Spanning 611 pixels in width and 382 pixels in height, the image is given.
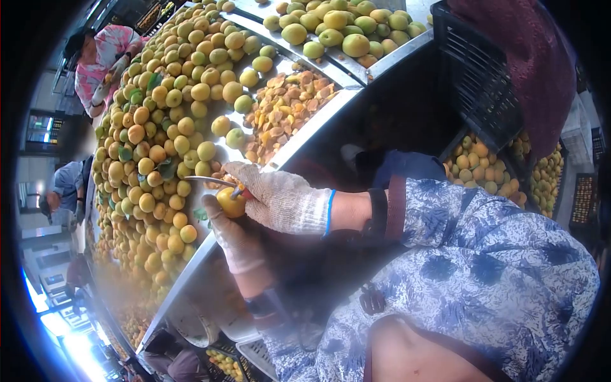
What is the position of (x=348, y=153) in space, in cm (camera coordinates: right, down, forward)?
(12.5, -15.9, 68.8)

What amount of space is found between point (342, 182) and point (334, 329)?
1.621 feet

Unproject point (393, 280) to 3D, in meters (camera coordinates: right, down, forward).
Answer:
(0.108, 0.114, 0.236)

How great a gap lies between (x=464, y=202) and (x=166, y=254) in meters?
0.610

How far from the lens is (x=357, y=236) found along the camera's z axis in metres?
0.273

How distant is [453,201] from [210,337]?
887 mm

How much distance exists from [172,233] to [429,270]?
0.561 meters

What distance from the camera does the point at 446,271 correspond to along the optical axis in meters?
0.179

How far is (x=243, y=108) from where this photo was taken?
37.2cm

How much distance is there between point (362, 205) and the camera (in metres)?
0.231

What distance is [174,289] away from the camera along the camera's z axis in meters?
0.413

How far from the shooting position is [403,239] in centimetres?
23.6

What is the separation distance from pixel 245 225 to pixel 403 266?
0.810 feet

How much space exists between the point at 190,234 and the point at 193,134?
24.4 centimetres

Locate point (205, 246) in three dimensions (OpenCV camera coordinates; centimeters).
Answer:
(-24.3, 10.8, 37.9)

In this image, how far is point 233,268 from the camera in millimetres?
262

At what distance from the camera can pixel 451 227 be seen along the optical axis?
0.664 ft

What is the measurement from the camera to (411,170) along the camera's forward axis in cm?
26.8

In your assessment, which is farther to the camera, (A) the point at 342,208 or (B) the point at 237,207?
(B) the point at 237,207
